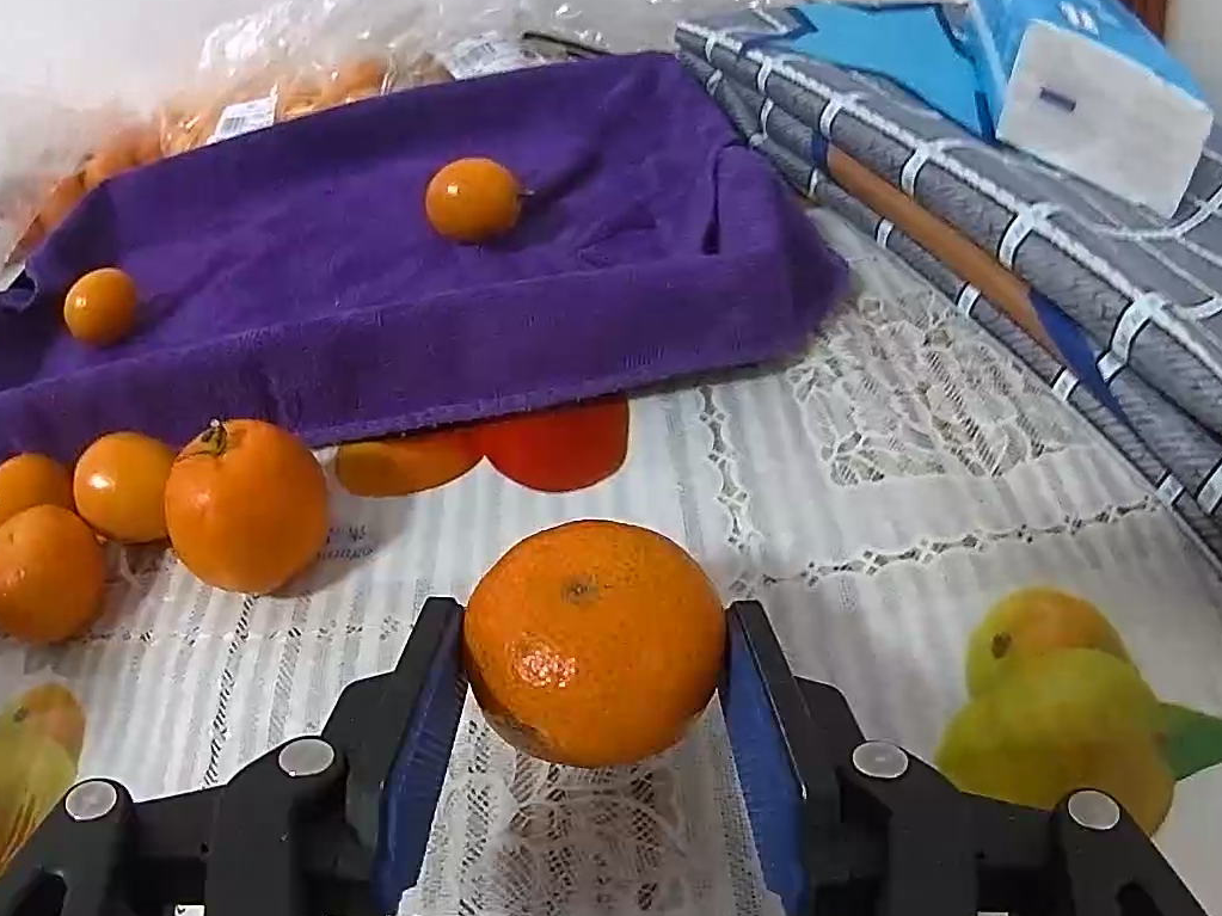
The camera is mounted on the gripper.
How about the mandarin @ <593, 641>, does it exceed 0.08 m across?
Answer:
No
please estimate depth for the mandarin @ <593, 641>
Answer in a sentence.
Answer:
The mandarin @ <593, 641> sits about 0.099 m away.
